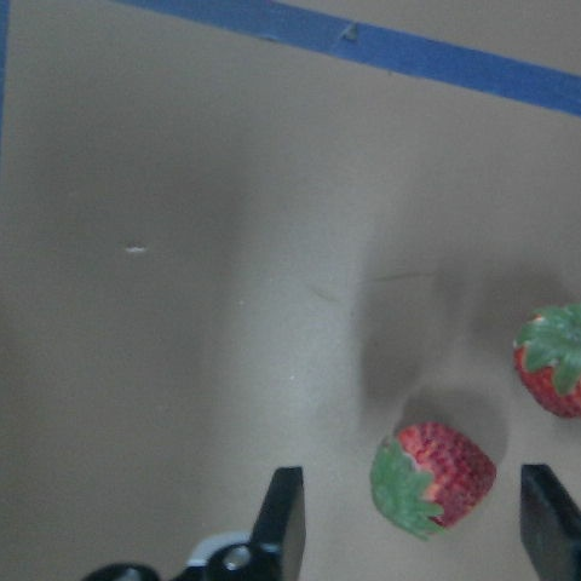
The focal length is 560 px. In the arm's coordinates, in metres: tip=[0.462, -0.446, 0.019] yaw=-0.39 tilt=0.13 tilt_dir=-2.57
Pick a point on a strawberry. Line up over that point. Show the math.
Strawberry: at (430, 477)
Going straight down, the gripper lands at: (411, 494)
Gap right in the picture ≈ 0.005 m
Gap up in the picture ≈ 0.005 m
Picture right, in the arm's axes = (cos(yaw), sin(yaw)) = (cos(-0.39), sin(-0.39)) = (0.925, -0.380)
Picture up, in the arm's axes = (-sin(yaw), cos(yaw)) = (0.380, 0.925)
Move = gap right × picture right + gap up × picture up = 0.005 × (0.925, -0.380) + 0.005 × (0.380, 0.925) = (0.007, 0.003) m
Goal = tip + move = (0.462, -0.446) + (0.007, 0.003) = (0.469, -0.443) m
Length of the move = √(0.007² + 0.003²) = 0.008 m
Already lined up (within 0.02 m)? 0.008 < 0.02, so yes
